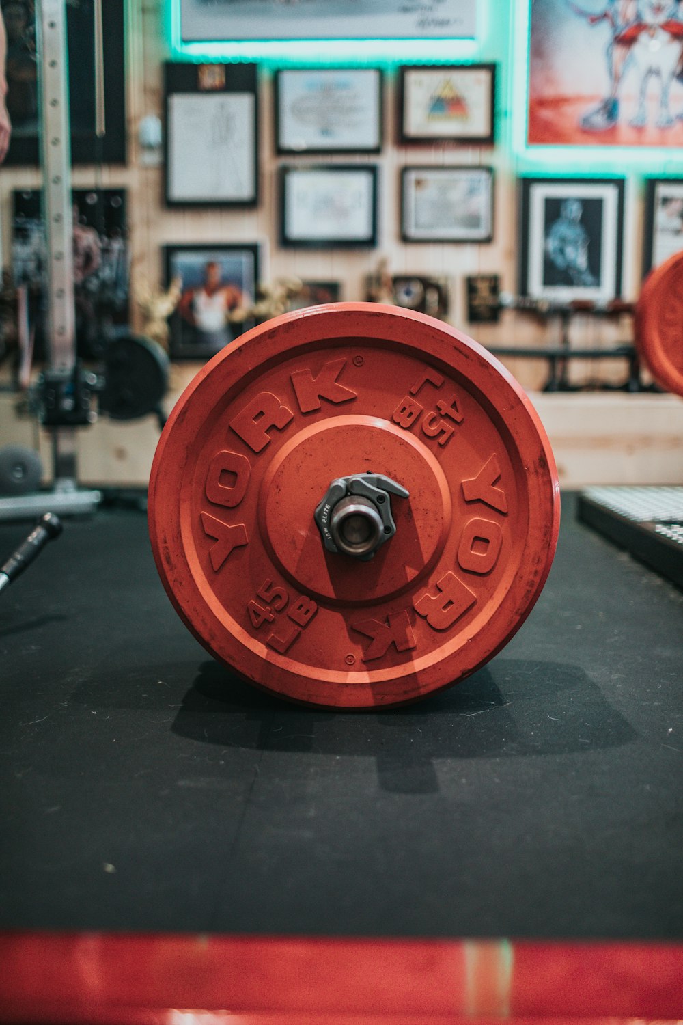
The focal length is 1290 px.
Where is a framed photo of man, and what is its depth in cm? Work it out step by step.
Position in the image: (572, 239)
Edge pixels: (569, 301), (574, 178)
Size in the image = sqrt((574 - 569)^2 + (301 - 178)^2) = 123 px
Real size ≈ 43.2 cm
Depth = focal length * real size / size in the image = 1290 * 43.2 / 123 = 453.1 cm
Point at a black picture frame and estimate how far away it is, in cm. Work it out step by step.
Position in the image: (211, 134)
Edge pixels: (209, 63), (212, 206)
Size in the image = sqrt((212 - 209)^2 + (206 - 63)^2) = 143 px
Real size ≈ 49.7 cm
Depth = focal length * real size / size in the image = 1290 * 49.7 / 143 = 448.3 cm
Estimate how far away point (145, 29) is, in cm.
451.7
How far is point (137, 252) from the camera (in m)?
4.593
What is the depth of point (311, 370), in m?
2.487
